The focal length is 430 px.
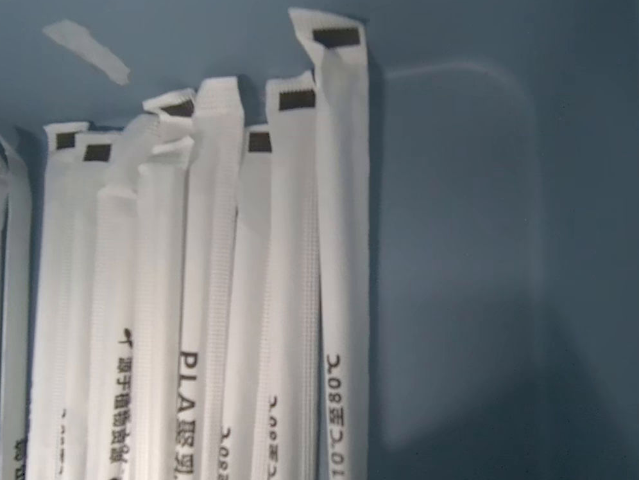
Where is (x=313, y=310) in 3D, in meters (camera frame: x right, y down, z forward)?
(-0.001, 0.015, 0.098)

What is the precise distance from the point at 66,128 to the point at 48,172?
0.043 feet

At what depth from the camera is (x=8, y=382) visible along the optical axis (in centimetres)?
13.0

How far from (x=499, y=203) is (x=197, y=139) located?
7.4cm

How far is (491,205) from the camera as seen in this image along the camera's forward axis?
9.6cm

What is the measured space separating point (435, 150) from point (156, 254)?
0.073 meters

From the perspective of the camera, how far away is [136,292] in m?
0.114

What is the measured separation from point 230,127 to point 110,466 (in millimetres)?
88

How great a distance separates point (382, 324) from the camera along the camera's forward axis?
100 mm

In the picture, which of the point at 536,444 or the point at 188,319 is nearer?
the point at 536,444

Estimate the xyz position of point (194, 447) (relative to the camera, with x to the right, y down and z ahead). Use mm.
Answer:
(-30, 48, 103)

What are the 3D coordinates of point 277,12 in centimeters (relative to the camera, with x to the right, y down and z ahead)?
(-0.8, -4.3, 9.6)

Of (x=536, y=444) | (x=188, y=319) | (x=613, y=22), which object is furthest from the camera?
(x=188, y=319)

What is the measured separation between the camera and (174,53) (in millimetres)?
108

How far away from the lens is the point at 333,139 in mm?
100

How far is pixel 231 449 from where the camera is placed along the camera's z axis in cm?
9.9

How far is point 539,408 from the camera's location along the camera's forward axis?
0.087 metres

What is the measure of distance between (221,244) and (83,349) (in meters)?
0.051

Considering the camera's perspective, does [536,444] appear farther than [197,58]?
No

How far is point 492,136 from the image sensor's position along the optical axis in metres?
0.098

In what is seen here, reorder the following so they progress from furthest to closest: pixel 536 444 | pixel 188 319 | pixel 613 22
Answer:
pixel 188 319 > pixel 536 444 > pixel 613 22

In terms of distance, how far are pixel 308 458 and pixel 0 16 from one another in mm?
113

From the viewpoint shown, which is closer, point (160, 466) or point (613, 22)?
point (613, 22)
